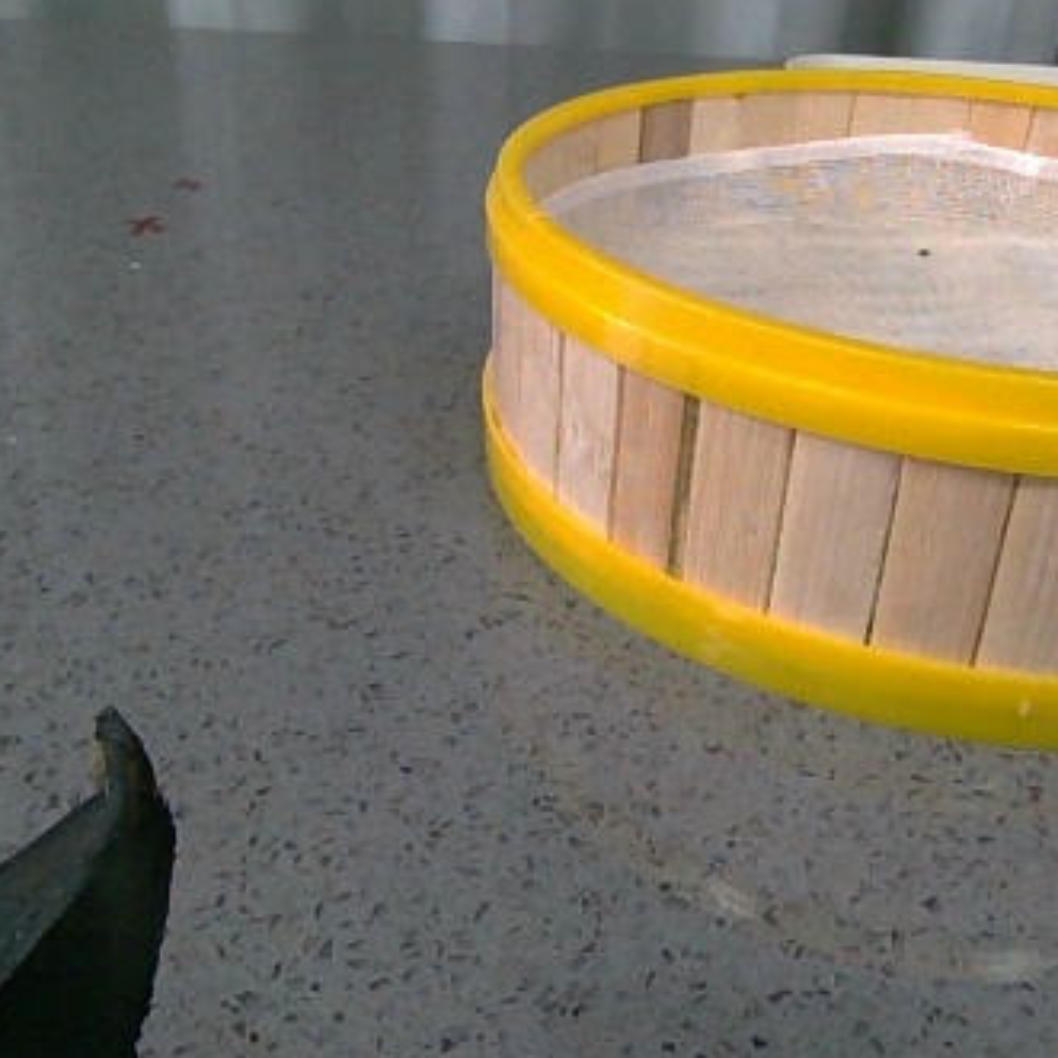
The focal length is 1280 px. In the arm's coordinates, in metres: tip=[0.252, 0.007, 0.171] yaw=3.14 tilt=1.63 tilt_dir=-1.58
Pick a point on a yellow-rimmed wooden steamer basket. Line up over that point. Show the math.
Yellow-rimmed wooden steamer basket: pixel (893, 532)
Spot straight below the gripper: below the image
Gap right in the image: about 0.042 m
Gap up in the image: about 0.102 m
Image right, in the arm's axes = (cos(yaw), sin(yaw)) = (cos(3.14), sin(3.14)) = (-1.000, 0.002)
Image up, in the arm's axes = (-sin(yaw), cos(yaw)) = (-0.002, -1.000)
Move = gap right * image right + gap up * image up = 0.042 * (-1.000, 0.002) + 0.102 * (-0.002, -1.000) = (-0.042, -0.102) m
Target = tip + move = (0.252, 0.007) + (-0.042, -0.102) = (0.210, -0.095) m
Length of the move = sqrt((-0.042)^2 + (-0.102)^2) = 0.110 m
Lined up already (within 0.02 m)? 0.110 >= 0.02, so no
